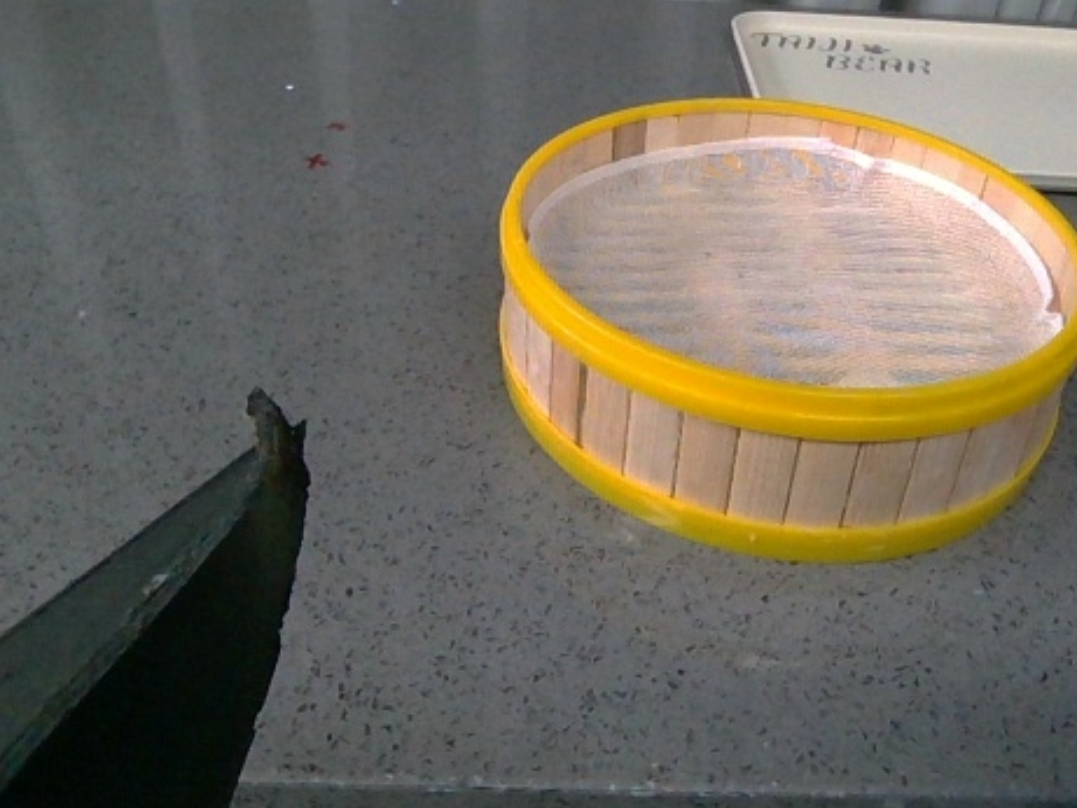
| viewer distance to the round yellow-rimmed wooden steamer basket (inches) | 11.0 |
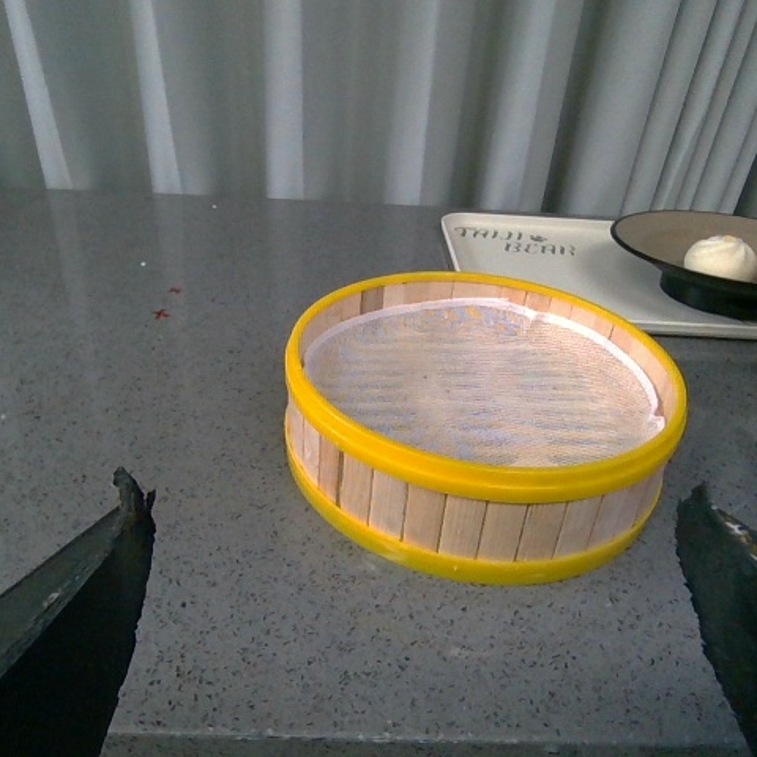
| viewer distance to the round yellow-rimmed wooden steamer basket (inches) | 11.0 |
